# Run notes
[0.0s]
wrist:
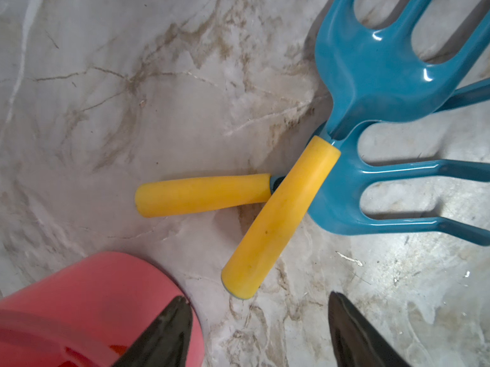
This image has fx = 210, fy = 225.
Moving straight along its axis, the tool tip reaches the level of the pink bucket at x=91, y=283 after 48 millimetres.
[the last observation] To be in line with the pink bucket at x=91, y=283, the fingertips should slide 125 millimetres to the left.
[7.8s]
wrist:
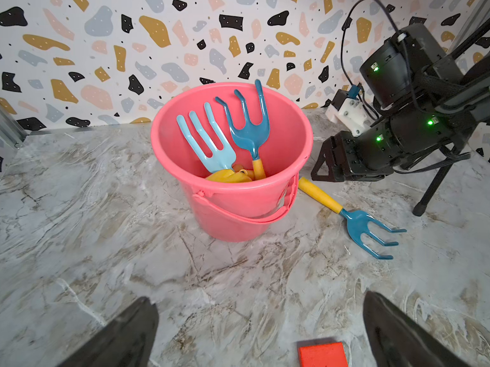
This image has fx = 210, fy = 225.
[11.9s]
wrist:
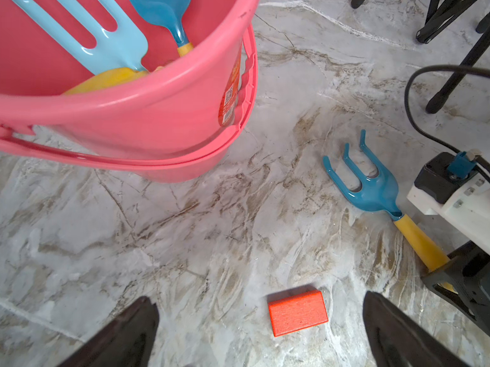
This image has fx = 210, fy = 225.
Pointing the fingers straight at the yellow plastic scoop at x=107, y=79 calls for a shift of 116 millimetres to the left and 82 millimetres up.
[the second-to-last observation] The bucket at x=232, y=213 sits 157 millimetres from the gripper's fingertips.
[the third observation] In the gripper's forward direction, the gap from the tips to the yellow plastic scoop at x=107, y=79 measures 116 millimetres.
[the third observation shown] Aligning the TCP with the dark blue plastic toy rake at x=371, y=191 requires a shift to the right.
